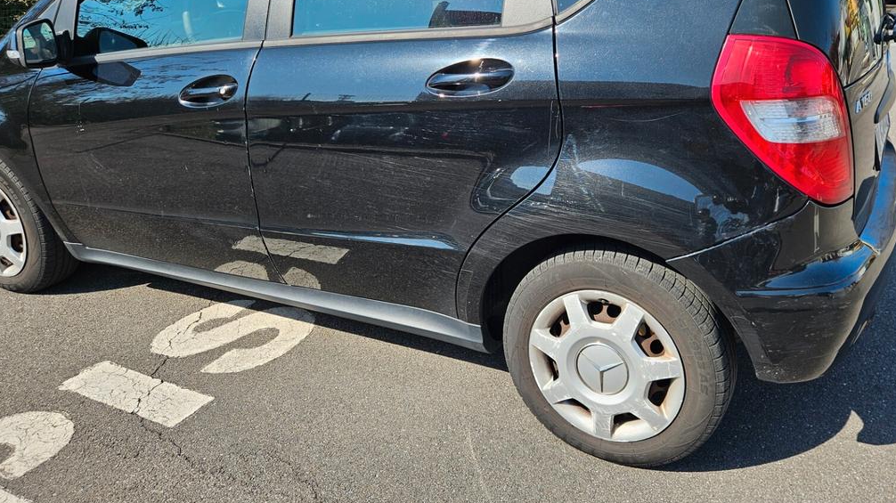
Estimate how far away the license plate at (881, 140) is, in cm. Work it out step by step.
Opposite edges: (882, 118), (880, 167)
Actual span ≈ 16.5 cm
Span in the image = √((882 − 880)² + (167 − 118)²) = 49 px
Focal length ≈ 790 px
Depth = focal length × actual span ÷ span in the image = 790 × 16.5 ÷ 49 = 266.0 cm
